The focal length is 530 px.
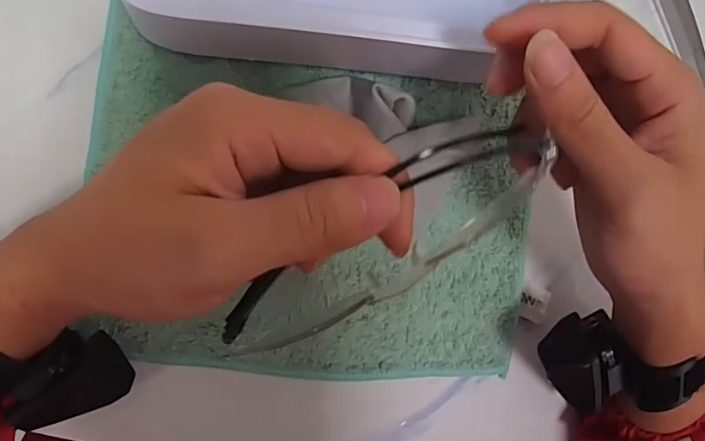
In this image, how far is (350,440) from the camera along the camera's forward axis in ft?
0.952

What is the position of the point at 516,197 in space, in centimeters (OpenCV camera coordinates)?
(9.5, -1.2, 29.3)

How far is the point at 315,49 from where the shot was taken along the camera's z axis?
25.8 centimetres

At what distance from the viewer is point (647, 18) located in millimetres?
322

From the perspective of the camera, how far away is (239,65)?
0.842ft

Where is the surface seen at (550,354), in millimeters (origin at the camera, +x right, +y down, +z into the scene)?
(103, 67, 249)

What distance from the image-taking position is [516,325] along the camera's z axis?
30.0cm

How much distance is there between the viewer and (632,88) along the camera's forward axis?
0.172 metres

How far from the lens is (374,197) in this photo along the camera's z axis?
16.9cm

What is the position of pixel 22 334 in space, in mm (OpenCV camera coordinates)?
(-118, 45, 164)

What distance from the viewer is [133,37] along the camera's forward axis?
9.60 inches

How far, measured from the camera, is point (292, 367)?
0.271 metres
